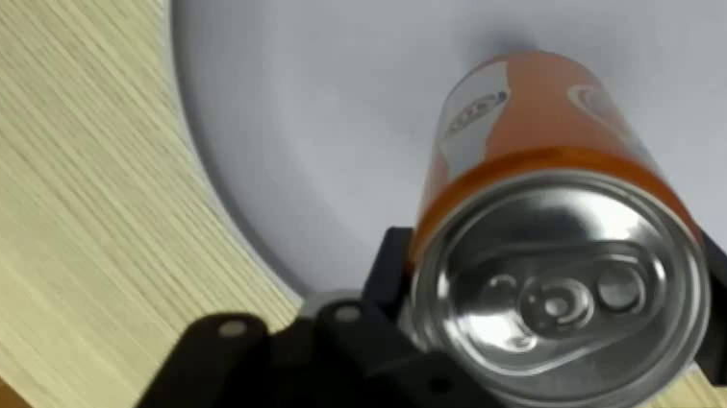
Prompt: I need to know which of pixel (x=52, y=235) and pixel (x=710, y=180) is farther from the camera.
Response: Measured from the camera, the farther of pixel (x=52, y=235) and pixel (x=710, y=180) is pixel (x=52, y=235).

Prompt: closer to camera: pixel (x=573, y=12) or pixel (x=227, y=160)?
Response: From the camera's viewpoint, the closer of pixel (x=573, y=12) and pixel (x=227, y=160) is pixel (x=573, y=12).

Prompt: what is distance of pixel (x=497, y=36) to the camera
Response: The estimated depth of pixel (x=497, y=36) from the camera is 239 millimetres.

Prompt: Is pixel (x=700, y=185) farther from the camera than pixel (x=507, y=77)? Answer yes or no.
Response: Yes.

Prompt: Not the pixel distance, the real one: how far is pixel (x=573, y=12) from pixel (x=710, y=180)?
Response: The estimated distance from pixel (x=710, y=180) to pixel (x=573, y=12) is 80 millimetres.

Prompt: Distance of pixel (x=700, y=185) relative to pixel (x=497, y=36)?
Response: Between pixel (x=497, y=36) and pixel (x=700, y=185), the distance is 93 millimetres.

